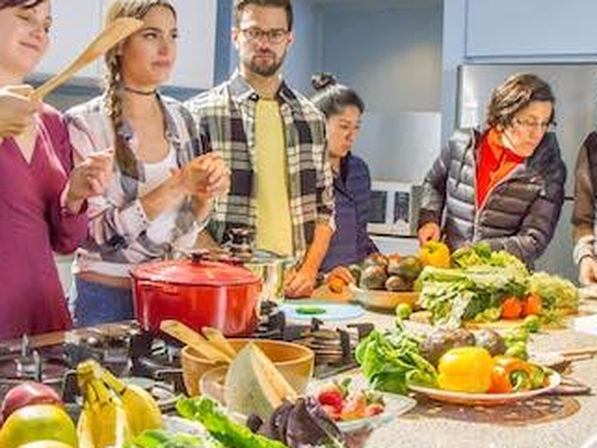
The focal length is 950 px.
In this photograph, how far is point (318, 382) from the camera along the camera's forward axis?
140 centimetres

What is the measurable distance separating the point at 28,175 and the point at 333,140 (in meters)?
1.62

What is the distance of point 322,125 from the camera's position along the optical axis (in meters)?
2.60

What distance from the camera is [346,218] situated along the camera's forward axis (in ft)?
10.5

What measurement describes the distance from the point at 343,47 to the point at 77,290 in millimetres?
3749

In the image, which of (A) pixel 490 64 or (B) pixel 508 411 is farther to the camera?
(A) pixel 490 64

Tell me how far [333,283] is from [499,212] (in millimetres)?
894

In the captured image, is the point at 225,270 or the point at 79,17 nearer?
the point at 225,270

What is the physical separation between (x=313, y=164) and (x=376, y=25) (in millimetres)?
3073

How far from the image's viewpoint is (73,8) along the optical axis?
3.87m

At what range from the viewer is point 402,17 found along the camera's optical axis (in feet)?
17.6

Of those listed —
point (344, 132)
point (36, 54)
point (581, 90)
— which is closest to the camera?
point (36, 54)

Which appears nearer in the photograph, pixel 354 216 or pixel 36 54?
pixel 36 54

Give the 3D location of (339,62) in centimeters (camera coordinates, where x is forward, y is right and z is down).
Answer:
(561, 24, -96)

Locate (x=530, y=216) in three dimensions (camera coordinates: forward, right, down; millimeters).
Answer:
(2874, 712, -23)

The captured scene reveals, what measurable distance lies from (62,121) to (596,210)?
176cm

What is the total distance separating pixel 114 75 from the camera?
2071 mm

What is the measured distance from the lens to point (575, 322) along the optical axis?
2.09 meters

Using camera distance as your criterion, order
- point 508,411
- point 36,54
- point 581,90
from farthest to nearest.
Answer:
point 581,90 → point 36,54 → point 508,411

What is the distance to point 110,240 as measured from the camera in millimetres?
2023

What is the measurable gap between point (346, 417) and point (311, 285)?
1.20 meters

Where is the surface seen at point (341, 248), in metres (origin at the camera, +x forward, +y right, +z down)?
(3.16, 0.14, 0.08)

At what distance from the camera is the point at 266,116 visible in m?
2.53
